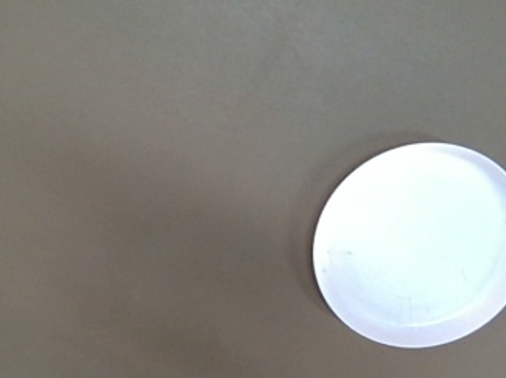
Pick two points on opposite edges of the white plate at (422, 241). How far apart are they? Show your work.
True size ~ 18.5 cm
Opposite edges: (422, 143), (422, 346)
Size in pixels = 346 - 143 = 203 px
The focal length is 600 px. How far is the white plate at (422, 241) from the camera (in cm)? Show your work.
Distance from the camera = focal length * true size / size in pixels = 600 * 18.5 / 203 = 54.7 cm
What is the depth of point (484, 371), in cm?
57.2
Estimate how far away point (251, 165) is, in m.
0.536
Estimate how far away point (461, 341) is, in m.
0.566
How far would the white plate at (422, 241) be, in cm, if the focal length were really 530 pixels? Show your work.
Distance from the camera = focal length * true size / size in pixels = 530 * 18.5 / 203 = 48.3 cm
